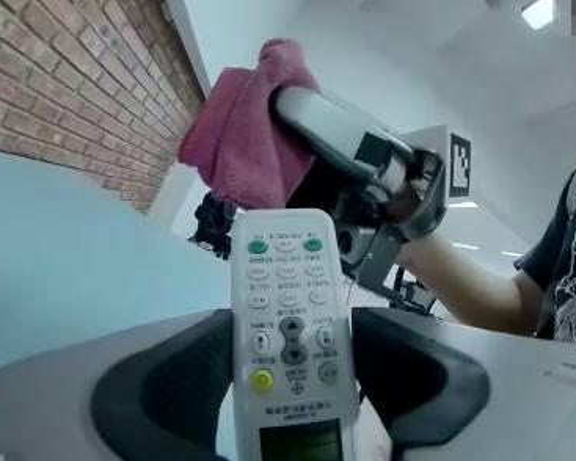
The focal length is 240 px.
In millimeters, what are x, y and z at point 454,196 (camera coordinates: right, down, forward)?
(130, -23, 161)

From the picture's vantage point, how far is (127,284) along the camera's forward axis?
35.1 cm

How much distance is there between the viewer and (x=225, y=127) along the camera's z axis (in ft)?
0.378

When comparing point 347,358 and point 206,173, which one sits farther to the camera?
point 206,173

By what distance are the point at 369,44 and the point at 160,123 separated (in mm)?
1978

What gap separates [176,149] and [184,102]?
360 mm

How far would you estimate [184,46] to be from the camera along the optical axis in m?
0.763

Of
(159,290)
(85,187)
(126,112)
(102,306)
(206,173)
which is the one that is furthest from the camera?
(126,112)

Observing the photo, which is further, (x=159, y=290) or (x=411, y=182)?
(x=159, y=290)

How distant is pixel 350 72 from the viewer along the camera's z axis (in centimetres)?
173.4

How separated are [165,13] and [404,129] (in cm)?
193.6

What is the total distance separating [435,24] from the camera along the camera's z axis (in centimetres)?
147.8

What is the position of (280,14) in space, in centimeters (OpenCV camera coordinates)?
(-6.2, -153.1, 127.3)

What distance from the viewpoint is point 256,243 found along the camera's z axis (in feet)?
0.320

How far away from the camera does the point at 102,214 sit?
52.5 cm

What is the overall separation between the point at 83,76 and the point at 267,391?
87.5 cm

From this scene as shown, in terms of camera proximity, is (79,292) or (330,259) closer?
(330,259)

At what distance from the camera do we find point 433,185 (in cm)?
15.2

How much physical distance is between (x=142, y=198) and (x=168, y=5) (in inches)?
42.54

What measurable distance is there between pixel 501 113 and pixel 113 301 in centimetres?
355.1

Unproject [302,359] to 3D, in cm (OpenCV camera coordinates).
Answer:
(0.5, 4.9, 8.5)

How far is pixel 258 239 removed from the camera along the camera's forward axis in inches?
3.86

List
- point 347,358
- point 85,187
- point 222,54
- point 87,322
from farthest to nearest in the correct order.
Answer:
point 222,54
point 85,187
point 87,322
point 347,358
